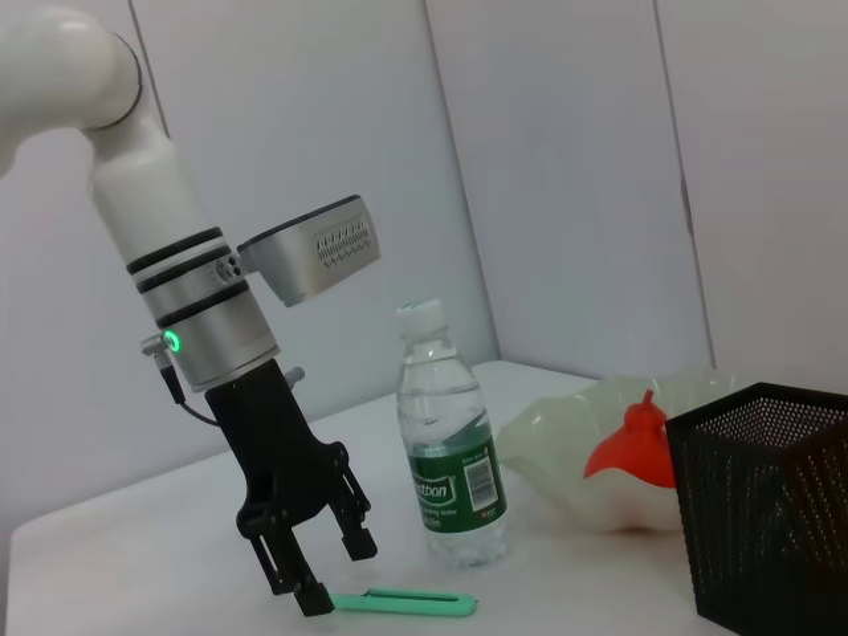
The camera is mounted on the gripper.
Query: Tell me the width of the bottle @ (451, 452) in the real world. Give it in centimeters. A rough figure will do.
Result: About 6 centimeters.
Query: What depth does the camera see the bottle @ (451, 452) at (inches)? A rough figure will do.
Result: About 20 inches.
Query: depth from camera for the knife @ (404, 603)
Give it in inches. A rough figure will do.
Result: About 20 inches.
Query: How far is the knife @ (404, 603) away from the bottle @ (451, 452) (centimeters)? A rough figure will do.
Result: About 10 centimeters.
